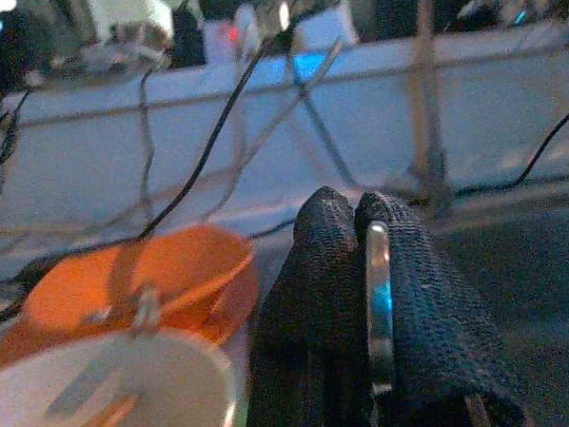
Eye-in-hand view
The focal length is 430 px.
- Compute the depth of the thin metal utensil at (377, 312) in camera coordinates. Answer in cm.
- Somewhere near 6.0 centimetres.
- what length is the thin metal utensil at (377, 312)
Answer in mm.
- Looks like 27 millimetres.
